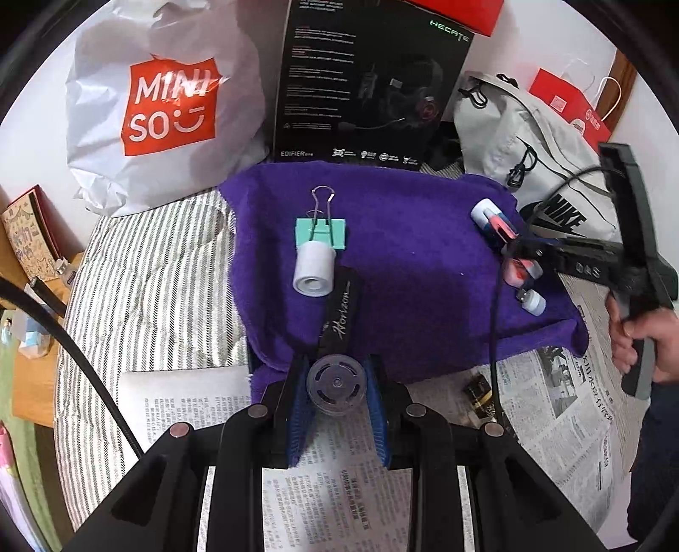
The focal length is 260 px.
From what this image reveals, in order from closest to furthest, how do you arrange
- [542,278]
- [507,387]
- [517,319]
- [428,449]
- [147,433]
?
[428,449] → [147,433] → [507,387] → [517,319] → [542,278]

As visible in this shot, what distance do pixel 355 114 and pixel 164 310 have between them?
11.15 inches

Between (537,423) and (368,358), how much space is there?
20.6 centimetres

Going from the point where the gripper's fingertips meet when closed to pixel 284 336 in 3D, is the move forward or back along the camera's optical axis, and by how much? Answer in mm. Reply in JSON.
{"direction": "forward", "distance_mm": 40}

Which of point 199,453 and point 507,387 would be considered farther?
point 507,387

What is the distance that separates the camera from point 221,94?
14.3 centimetres

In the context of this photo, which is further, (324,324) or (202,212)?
(202,212)

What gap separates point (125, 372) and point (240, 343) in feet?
0.324

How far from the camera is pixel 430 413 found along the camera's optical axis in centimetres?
7.4

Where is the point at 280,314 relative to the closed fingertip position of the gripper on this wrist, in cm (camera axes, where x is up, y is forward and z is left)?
(2.1, 5.1, 3.8)

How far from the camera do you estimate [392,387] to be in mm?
92

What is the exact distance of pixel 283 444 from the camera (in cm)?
6.7

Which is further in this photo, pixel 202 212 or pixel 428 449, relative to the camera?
pixel 202 212

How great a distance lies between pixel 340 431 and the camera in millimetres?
153

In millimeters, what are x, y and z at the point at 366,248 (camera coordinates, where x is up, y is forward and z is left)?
(42, 232, -28)

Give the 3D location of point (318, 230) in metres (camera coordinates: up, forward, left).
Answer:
(0.054, 0.214, 0.014)

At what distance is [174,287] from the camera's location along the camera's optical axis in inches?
7.32

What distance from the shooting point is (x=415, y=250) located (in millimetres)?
242

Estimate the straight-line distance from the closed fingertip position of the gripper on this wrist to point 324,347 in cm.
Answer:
3.7

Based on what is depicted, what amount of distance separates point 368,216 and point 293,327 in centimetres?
14.1

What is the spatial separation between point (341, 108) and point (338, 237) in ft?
0.537

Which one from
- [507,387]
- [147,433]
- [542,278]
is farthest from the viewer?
[542,278]

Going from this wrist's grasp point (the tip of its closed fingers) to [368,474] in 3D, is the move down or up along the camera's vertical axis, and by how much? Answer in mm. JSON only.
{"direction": "down", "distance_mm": 82}

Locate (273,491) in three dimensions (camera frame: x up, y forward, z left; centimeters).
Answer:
(-12.1, 12.4, 3.8)

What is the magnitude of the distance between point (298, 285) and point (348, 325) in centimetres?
4.6

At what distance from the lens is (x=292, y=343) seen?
0.564 feet

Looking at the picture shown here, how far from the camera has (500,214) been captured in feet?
0.844
